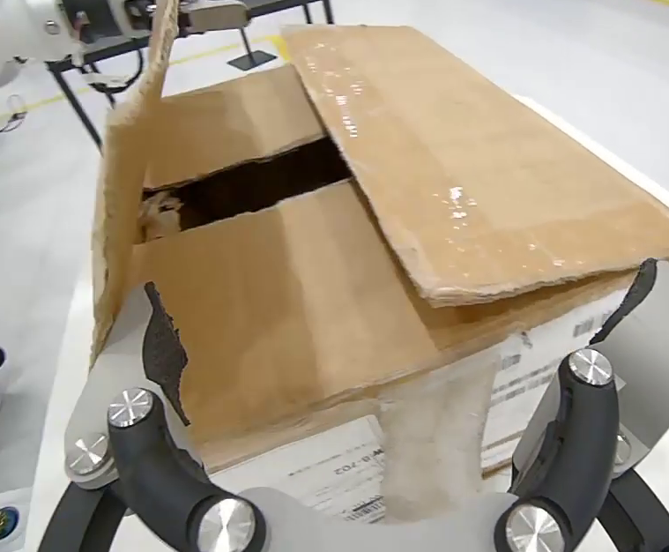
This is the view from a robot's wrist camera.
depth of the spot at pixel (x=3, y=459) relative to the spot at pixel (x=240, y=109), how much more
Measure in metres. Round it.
Approximately 0.8 m
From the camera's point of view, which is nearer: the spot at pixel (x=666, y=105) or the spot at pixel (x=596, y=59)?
The spot at pixel (x=666, y=105)
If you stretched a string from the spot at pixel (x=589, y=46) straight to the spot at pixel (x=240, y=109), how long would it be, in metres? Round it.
Approximately 2.5 m
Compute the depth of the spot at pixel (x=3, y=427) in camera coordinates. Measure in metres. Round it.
Approximately 1.2 m
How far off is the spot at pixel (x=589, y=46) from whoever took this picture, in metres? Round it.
Approximately 2.0 m
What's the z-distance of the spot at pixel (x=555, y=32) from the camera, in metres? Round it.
Approximately 2.2 m
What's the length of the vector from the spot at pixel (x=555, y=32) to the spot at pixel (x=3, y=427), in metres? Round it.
Approximately 3.0 m
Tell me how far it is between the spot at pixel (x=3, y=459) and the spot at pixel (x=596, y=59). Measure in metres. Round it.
Approximately 2.7 m
